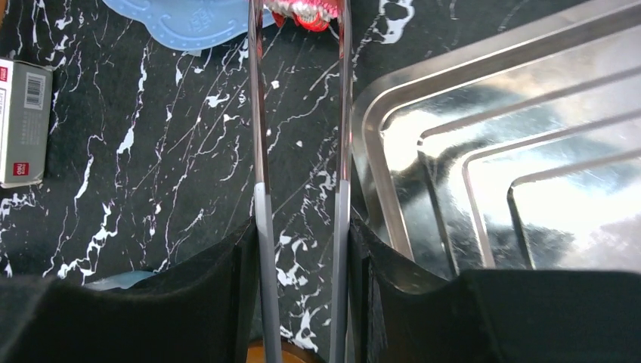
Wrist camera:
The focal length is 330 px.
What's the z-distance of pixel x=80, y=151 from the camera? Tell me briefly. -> 0.316 m, roughly.
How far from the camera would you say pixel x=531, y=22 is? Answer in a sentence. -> It's roughly 0.187 m from the lens.
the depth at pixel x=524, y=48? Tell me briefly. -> About 0.186 m from the camera.
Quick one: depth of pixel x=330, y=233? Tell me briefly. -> 0.240 m.
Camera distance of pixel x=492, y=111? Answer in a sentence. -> I'd say 0.200 m.
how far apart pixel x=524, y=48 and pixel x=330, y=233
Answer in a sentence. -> It's about 0.167 m.
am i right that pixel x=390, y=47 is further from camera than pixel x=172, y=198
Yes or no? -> no
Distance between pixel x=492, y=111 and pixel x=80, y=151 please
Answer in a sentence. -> I'd say 0.359 m.
